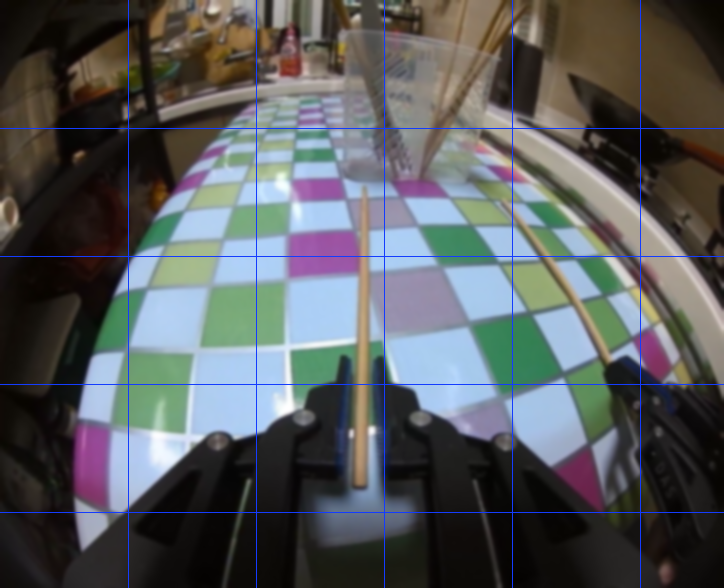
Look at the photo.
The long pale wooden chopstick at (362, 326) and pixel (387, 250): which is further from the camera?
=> pixel (387, 250)
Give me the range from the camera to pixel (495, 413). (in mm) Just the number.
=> 116
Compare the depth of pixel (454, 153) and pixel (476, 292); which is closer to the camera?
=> pixel (476, 292)
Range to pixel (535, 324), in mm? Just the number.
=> 154
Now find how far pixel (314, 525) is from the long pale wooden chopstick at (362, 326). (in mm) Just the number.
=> 102
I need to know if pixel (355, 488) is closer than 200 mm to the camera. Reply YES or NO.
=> YES.
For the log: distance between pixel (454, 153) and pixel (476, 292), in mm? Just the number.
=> 177
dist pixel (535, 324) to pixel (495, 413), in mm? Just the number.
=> 71
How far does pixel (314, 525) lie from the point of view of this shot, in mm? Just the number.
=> 80
